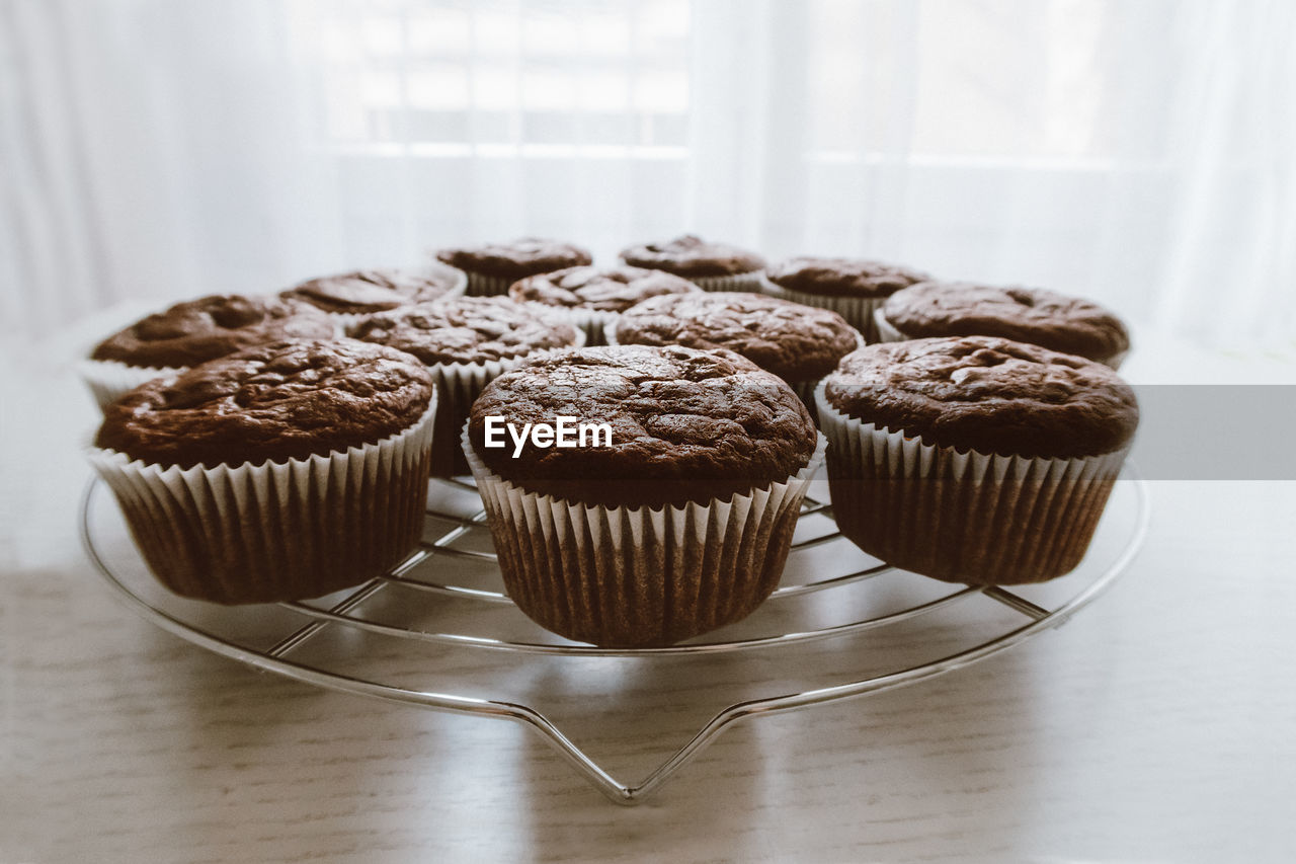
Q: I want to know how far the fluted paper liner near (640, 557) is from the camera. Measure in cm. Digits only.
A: 19.9
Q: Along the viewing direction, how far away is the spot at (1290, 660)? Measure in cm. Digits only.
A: 20.7
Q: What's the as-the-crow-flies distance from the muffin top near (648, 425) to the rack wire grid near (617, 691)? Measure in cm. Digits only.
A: 5.3
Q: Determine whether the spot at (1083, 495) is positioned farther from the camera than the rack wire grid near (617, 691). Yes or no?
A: yes
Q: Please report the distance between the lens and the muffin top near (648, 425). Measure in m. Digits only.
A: 0.207
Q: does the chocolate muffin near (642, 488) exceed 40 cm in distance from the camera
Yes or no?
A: no
